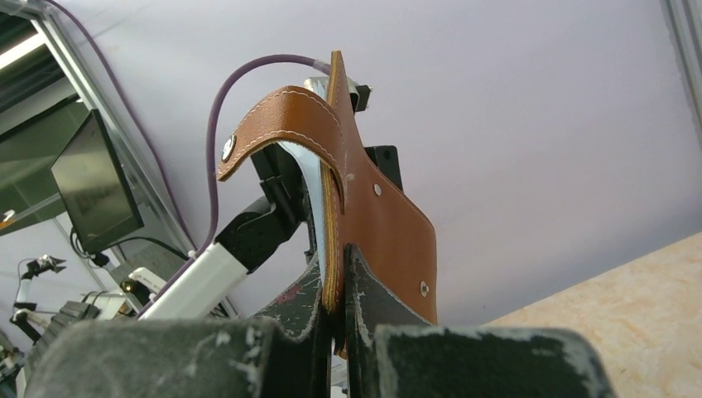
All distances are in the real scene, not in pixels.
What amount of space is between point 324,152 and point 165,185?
72.6 centimetres

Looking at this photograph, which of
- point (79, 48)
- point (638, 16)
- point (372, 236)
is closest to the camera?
point (372, 236)

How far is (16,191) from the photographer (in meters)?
3.25

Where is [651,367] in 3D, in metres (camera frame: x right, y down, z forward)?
(0.414, 0.229, 0.489)

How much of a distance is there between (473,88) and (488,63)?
4.9 cm

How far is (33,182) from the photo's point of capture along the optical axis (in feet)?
10.90

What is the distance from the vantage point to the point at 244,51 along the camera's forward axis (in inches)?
26.18

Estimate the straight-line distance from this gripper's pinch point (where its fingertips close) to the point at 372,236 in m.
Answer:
0.02

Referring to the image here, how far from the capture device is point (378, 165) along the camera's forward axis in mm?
296

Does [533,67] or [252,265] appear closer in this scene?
[252,265]

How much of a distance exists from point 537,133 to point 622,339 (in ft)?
1.22

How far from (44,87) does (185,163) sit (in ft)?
12.45

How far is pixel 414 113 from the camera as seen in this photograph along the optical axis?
67.7cm

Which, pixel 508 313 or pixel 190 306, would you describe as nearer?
pixel 190 306

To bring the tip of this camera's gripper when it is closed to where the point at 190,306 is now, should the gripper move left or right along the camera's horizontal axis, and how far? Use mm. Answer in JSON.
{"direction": "left", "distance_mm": 186}

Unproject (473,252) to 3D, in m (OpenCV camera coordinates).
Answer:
(0.252, 0.105, 0.735)

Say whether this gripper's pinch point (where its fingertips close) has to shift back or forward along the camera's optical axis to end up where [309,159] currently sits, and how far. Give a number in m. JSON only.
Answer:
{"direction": "back", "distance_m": 0.038}

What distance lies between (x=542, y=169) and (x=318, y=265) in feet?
2.29

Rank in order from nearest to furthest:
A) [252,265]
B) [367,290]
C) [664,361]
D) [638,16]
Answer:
[367,290]
[252,265]
[664,361]
[638,16]

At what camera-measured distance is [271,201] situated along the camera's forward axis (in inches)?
15.24

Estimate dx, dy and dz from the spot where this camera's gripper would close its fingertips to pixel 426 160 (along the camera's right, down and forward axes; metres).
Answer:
(0.151, -0.100, 0.548)

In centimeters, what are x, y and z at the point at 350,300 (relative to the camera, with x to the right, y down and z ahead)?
(0.0, 2.5, 9.0)

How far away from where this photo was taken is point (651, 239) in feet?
2.33

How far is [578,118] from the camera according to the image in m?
0.67

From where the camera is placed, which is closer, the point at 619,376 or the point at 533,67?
the point at 619,376

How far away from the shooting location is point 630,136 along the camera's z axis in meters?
0.67

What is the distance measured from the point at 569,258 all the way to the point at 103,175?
89.2 centimetres
